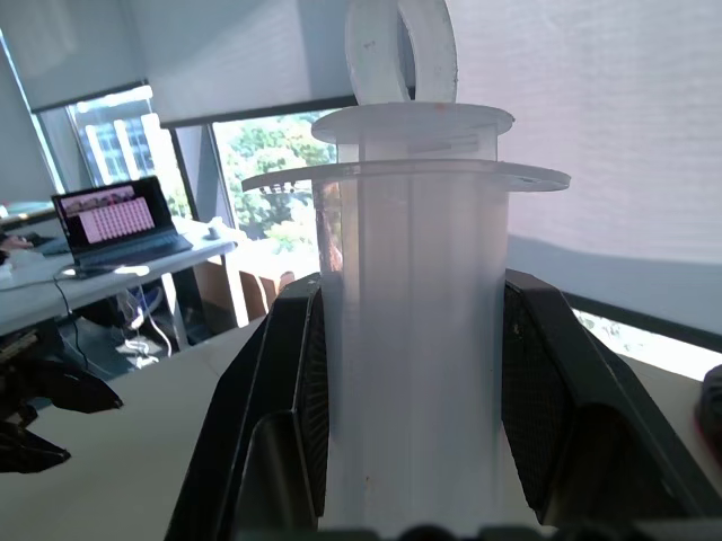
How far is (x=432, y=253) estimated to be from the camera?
0.076 meters

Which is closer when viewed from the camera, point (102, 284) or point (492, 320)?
point (492, 320)

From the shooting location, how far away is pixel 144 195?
1352mm

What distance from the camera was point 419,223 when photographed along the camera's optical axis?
2.96 inches

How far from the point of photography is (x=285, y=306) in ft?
0.270

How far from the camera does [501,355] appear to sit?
0.280 ft

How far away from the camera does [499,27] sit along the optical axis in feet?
2.326

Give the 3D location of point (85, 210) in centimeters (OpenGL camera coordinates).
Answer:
(-77.0, 17.5, -125.6)

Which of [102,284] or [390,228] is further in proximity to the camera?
[102,284]

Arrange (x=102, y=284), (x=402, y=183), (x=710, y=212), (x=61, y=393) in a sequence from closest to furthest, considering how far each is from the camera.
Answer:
1. (x=402, y=183)
2. (x=61, y=393)
3. (x=710, y=212)
4. (x=102, y=284)

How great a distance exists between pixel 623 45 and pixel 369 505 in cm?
72.3

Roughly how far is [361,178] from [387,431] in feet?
0.155

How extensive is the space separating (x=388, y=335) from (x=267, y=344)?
0.070ft

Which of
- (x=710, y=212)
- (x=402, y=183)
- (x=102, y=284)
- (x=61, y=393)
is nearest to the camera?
(x=402, y=183)

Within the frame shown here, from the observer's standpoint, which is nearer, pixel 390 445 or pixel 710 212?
pixel 390 445

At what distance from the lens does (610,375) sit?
62 millimetres

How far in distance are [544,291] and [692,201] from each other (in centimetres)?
68.5

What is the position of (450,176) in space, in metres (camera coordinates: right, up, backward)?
(0.016, 0.016, -0.074)

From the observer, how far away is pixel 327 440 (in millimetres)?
86

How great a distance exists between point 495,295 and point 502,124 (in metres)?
0.032

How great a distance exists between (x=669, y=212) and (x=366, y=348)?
2.375ft

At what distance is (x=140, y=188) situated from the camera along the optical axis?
1.348 m

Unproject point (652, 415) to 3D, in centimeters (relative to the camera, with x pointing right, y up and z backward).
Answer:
(4.1, -2.0, -6.1)
